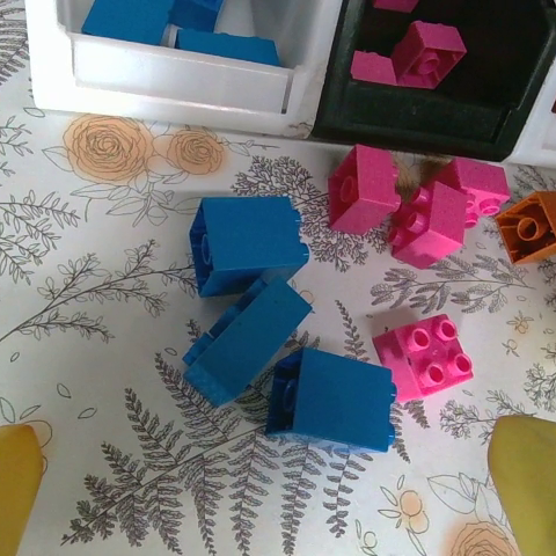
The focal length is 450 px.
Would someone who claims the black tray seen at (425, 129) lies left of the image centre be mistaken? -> Yes
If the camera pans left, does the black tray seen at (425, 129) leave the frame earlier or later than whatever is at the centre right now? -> Earlier
